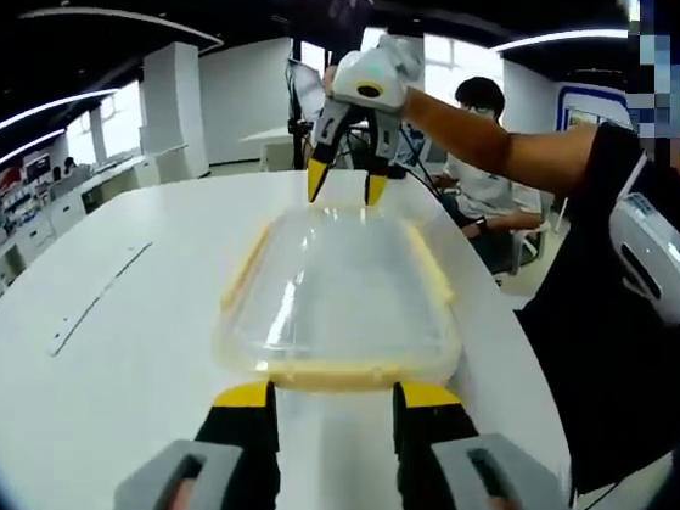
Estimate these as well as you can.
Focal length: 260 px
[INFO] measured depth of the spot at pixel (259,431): 65 mm.
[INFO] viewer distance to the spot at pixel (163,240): 402 mm.
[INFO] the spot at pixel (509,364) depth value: 189 mm.
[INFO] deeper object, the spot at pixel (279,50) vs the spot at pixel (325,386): The spot at pixel (279,50).
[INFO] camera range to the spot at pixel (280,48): 3380 mm.
